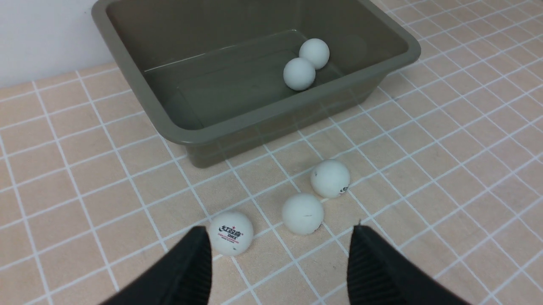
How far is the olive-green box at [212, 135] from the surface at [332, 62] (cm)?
They're about 28.6 cm apart.
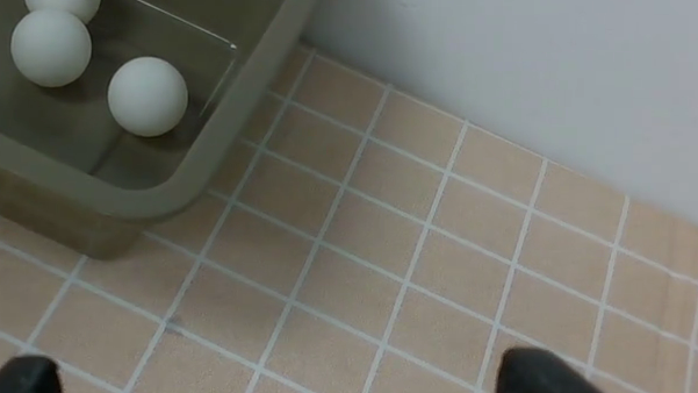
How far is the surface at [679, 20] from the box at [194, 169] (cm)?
They're about 25.5 cm apart.
